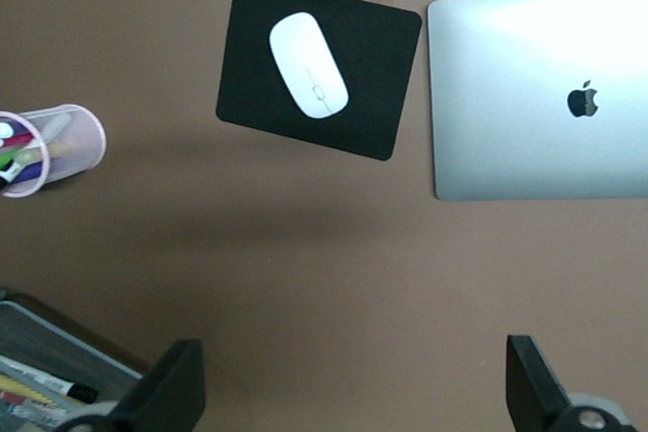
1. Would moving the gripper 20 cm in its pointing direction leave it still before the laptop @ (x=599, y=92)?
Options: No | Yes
Yes
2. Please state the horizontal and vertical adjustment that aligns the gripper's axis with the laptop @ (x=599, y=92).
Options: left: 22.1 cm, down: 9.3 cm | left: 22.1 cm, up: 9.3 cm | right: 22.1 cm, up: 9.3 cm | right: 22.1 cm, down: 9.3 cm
right: 22.1 cm, up: 9.3 cm
